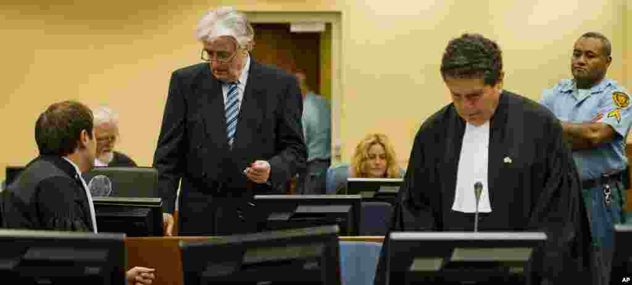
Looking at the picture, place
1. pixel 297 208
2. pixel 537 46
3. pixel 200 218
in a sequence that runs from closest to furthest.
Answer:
pixel 297 208
pixel 200 218
pixel 537 46

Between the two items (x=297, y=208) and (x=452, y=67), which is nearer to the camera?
(x=452, y=67)

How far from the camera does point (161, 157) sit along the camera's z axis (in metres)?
4.35

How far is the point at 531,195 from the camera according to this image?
3109 millimetres

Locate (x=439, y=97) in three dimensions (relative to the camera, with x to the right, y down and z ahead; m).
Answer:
(1.13, -0.41, 8.64)

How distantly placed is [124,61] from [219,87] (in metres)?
4.43

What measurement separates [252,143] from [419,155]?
1232mm

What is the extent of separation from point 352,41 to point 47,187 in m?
5.56

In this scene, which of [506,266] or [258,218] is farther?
[258,218]

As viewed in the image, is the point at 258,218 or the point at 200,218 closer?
the point at 258,218

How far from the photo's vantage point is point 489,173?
3.15 m

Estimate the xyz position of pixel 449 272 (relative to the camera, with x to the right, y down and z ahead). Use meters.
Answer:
(0.34, 0.34, 2.43)

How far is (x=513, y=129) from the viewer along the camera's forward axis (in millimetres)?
3160

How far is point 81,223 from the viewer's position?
3.31m

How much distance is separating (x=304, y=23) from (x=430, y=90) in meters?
1.31

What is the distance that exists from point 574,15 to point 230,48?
5.16 metres

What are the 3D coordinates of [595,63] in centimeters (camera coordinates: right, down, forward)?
(166, -47, 559)

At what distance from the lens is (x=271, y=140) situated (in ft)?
14.4

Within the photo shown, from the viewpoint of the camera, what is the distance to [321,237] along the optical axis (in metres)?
2.42

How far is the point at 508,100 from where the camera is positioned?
3219 mm

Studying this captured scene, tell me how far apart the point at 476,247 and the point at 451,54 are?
2.78 feet

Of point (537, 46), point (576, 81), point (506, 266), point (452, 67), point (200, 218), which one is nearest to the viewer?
point (506, 266)

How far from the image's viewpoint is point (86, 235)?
2381 millimetres
